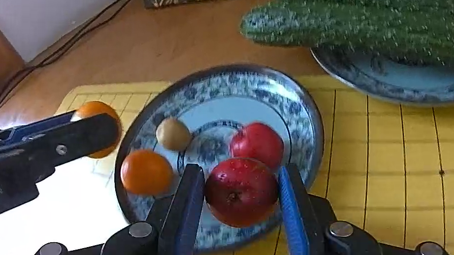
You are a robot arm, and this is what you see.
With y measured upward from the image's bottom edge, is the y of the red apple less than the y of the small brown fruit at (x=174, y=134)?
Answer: yes
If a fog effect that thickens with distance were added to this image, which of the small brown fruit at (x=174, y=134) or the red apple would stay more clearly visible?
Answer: the red apple
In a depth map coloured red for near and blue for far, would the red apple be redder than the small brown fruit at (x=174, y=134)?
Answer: yes
